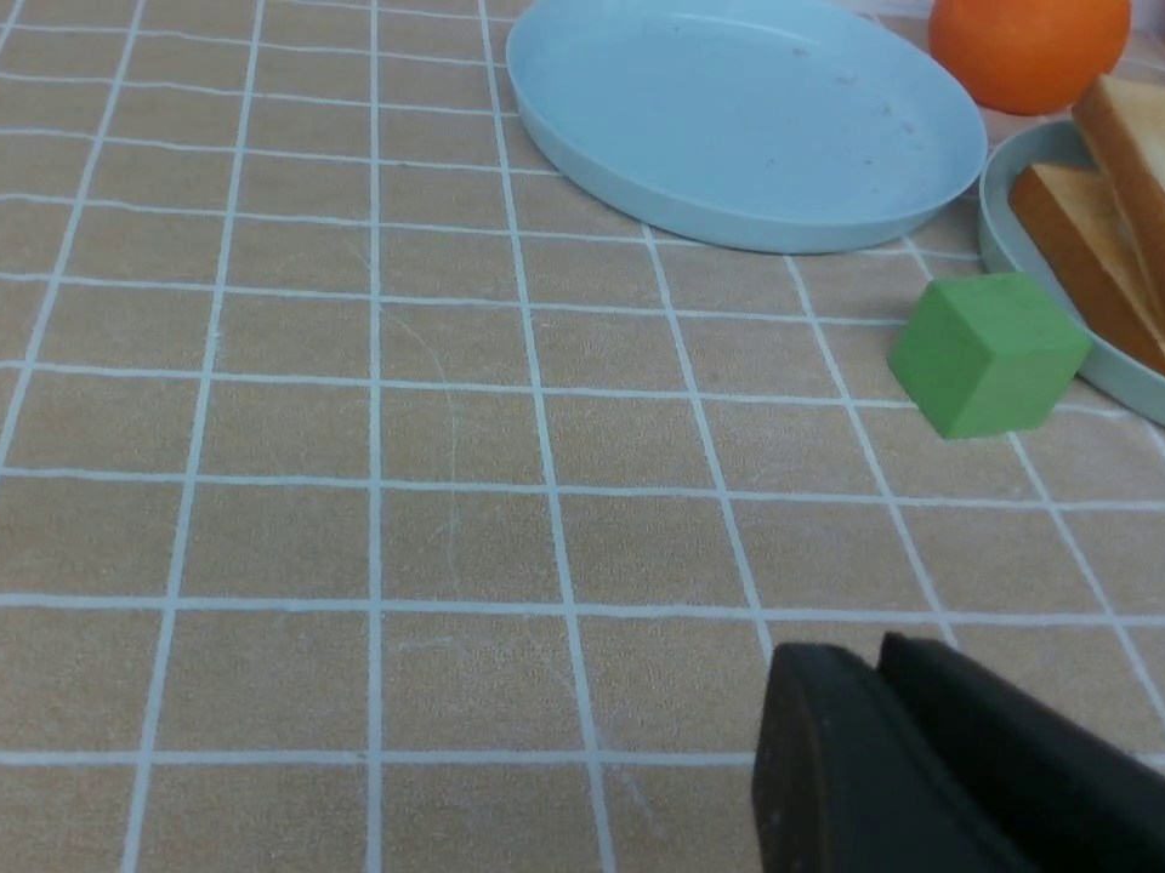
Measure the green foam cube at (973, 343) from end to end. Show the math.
Physical size ≈ 5.3 cm
Edges: (923, 292), (1046, 418)
Size in pixels = √((1046 − 923)² + (418 − 292)²) = 176 px
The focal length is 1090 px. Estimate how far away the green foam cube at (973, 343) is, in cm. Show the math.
Distance from the camera = focal length × physical size / size in pixels = 1090 × 5.3 / 176 = 32.8 cm
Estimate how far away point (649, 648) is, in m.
0.265
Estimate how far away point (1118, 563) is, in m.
0.301
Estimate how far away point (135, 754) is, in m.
0.232
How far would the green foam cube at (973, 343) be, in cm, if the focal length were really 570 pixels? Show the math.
Distance from the camera = focal length × physical size / size in pixels = 570 × 5.3 / 176 = 17.2 cm
